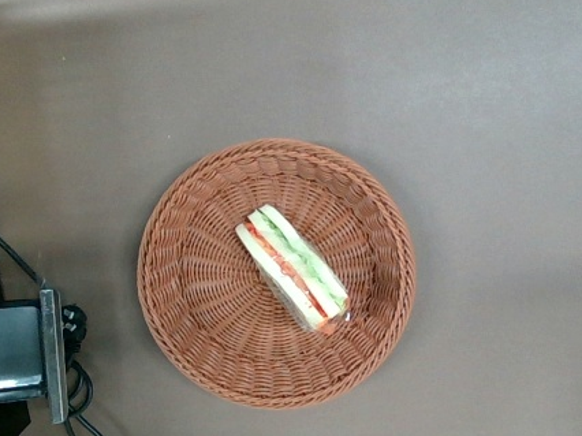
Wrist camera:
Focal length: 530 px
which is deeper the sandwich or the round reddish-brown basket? The round reddish-brown basket
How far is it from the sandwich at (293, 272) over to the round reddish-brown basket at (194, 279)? ~145mm
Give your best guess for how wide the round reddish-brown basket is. ~293mm
